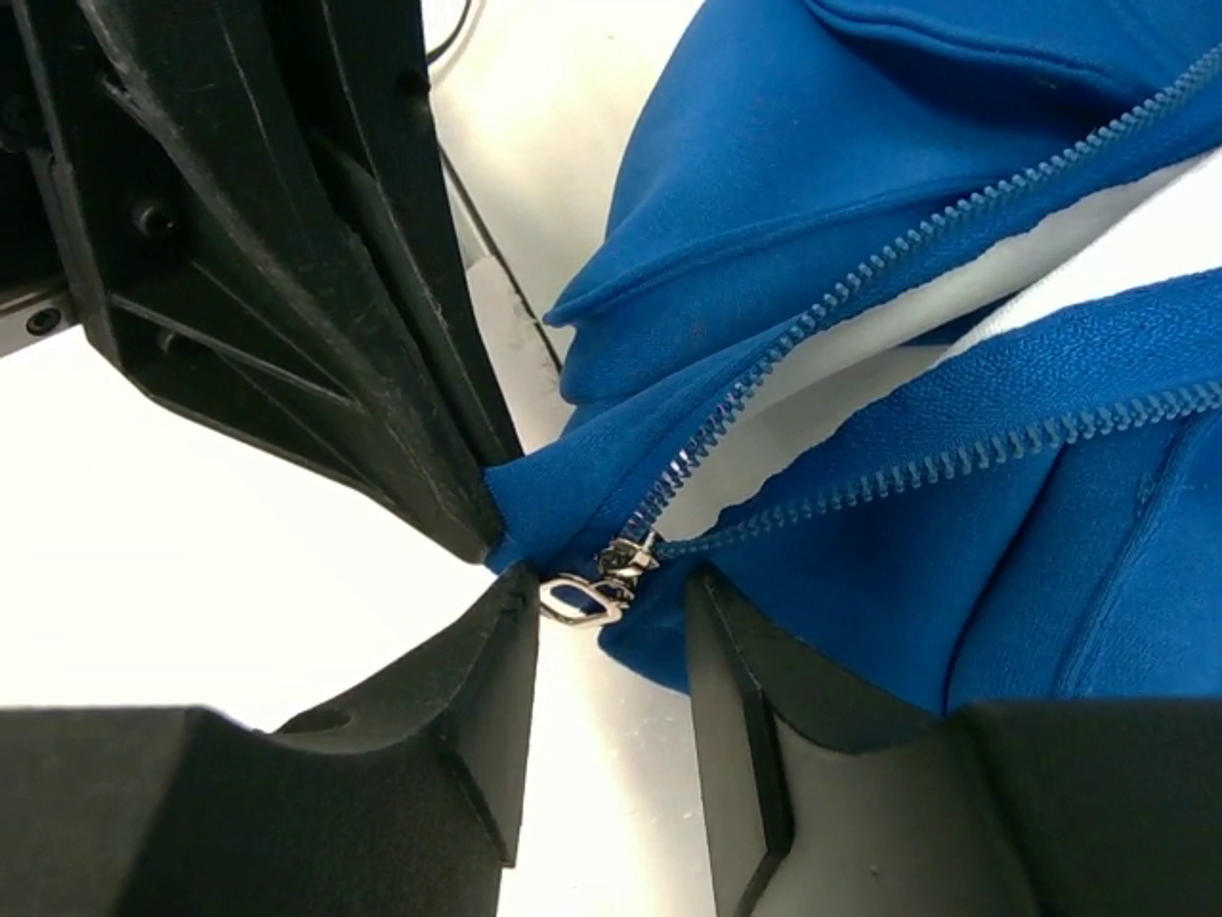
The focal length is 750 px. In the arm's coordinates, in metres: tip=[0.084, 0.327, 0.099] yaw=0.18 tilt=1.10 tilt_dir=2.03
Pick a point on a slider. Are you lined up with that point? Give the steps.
Slider: at (627, 562)
Where the gripper would land, going straight down: (610, 581)
Gap right in the image ≈ 0.008 m
Gap up in the image ≈ 0.004 m
Image right, in the arm's axes = (cos(yaw), sin(yaw)) = (cos(0.18), sin(0.18)) = (0.984, 0.179)
Image up, in the arm's axes = (-sin(yaw), cos(yaw)) = (-0.179, 0.984)
Move = gap right · image right + gap up · image up = 0.008 · (0.984, 0.179) + 0.004 · (-0.179, 0.984) = (0.007, 0.005) m
New position = tip + move = (0.084, 0.327) + (0.007, 0.005) = (0.091, 0.332) m
Distance to move = √(0.007² + 0.005²) = 0.009 m
Lined up (within 0.02 m)? 0.009 < 0.02, so yes
